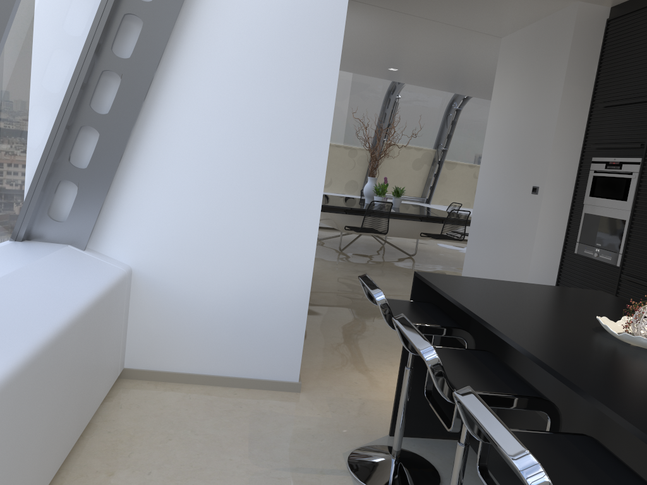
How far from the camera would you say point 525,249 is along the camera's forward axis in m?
5.04

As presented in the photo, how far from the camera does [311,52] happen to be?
296cm

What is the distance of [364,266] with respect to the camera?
7.70 m

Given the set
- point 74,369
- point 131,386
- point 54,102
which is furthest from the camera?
point 131,386

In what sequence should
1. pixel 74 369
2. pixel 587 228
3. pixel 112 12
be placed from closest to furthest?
1. pixel 74 369
2. pixel 112 12
3. pixel 587 228

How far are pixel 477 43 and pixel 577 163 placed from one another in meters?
2.31

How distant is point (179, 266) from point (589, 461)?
2301 millimetres

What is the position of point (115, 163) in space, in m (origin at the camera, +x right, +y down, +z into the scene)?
(-1.06, -0.40, 2.85)

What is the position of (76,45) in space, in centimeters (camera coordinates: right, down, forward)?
(-112, -89, 254)

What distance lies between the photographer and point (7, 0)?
1263 millimetres

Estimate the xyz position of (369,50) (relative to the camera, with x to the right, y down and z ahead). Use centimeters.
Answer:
(62, -261, 763)

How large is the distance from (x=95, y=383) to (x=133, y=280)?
26.7 inches

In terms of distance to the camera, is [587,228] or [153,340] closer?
[153,340]

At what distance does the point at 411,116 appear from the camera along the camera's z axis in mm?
11619

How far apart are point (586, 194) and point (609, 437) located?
3.39 meters

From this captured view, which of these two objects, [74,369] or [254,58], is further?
[254,58]

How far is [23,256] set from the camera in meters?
2.50

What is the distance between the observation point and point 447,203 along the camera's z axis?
1282 cm

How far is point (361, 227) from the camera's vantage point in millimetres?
7655

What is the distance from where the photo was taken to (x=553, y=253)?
4940 mm

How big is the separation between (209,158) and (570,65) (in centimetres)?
334

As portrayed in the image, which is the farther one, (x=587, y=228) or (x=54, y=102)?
(x=587, y=228)

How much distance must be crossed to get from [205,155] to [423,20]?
3749 mm
